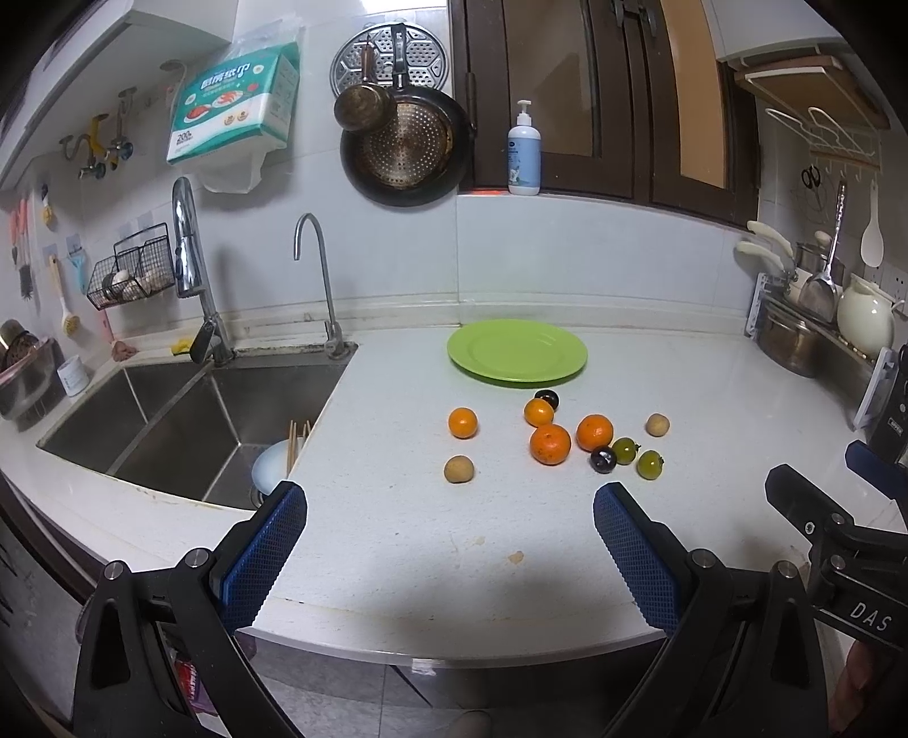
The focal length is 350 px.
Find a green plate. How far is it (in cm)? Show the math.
Position in the image: (517, 352)
Edges: (446, 346), (587, 360)
Span in the image = √((587 - 446)² + (360 - 346)²) = 142 px
Actual span ≈ 21.6 cm
Depth = focal length · actual span / span in the image = 350 · 21.6 / 142 = 53.2 cm
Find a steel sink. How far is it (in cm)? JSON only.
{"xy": [188, 420], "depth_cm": 53.2}
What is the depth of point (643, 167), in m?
0.54
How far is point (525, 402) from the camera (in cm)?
43.7
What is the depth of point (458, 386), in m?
0.48
